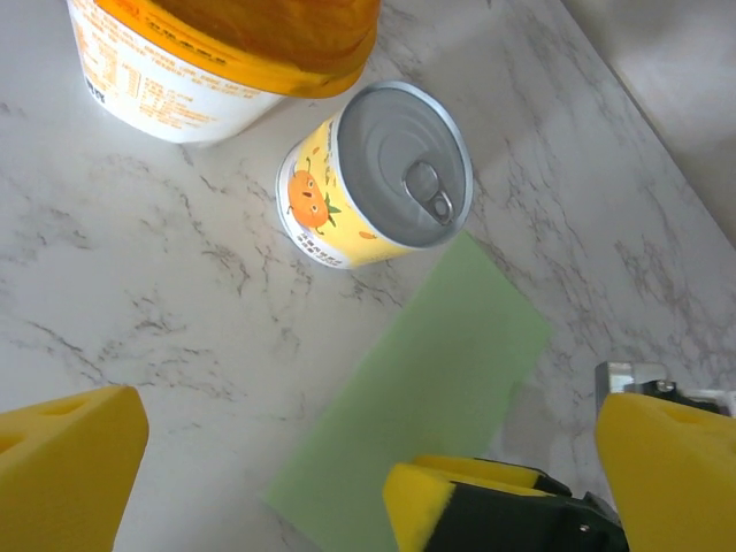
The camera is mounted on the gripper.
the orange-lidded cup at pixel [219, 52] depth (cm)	11.4
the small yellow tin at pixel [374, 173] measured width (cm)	6.6
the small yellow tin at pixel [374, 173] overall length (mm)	94
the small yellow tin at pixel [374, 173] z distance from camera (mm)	184
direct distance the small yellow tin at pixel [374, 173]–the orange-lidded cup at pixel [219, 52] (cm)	8.3
